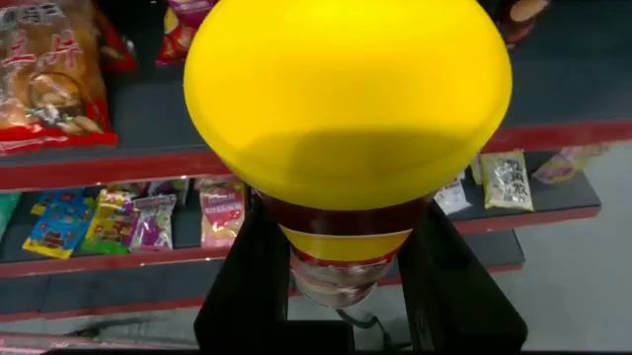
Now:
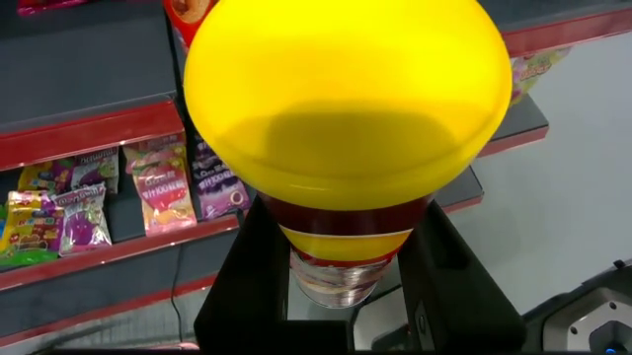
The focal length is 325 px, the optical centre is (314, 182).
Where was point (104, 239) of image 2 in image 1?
[167, 243]
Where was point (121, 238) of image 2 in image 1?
[181, 245]
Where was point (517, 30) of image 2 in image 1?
[566, 126]
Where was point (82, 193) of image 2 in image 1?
[156, 200]
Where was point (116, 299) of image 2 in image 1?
[158, 297]
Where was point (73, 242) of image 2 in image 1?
[142, 241]
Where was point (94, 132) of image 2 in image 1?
[195, 164]
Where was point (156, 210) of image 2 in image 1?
[214, 226]
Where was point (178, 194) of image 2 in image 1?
[234, 215]
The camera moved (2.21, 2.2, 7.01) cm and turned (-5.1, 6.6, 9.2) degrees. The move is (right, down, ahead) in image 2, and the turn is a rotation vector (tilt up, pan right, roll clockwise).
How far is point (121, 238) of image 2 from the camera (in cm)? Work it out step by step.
Match in image 1: (181, 245)
Lens distortion: small
Corrected for the turn = (181, 245) rotated by (5.1, -6.6, -9.2) degrees = (148, 242)
Shift in x = 148 - 121 = 27 px
Pixels from centre = 148 - 314 = -166 px
Depth = (focal length · move right - pixels from centre · move ahead) / shift = (325 · 2.21 - (-166) · 7.01) / 27 = (718.25 - (-1163.66)) / 27 = 1881.91 / 27 = 69.7 cm
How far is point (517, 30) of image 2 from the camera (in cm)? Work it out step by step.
Match in image 1: (566, 126)
Lens distortion: small
Corrected for the turn = (566, 126) rotated by (5.1, -6.6, -9.2) degrees = (502, 66)
Shift in y = 66 - 30 = 36 px
Pixels from centre = 66 - 182 = -116 px
Depth = (focal length · move down - pixels from centre · move ahead) / shift = (325 · 2.2 - (-116) · 7.01) / 36 = (715 - (-813.16)) / 36 = 1528.16 / 36 = 42.4 cm
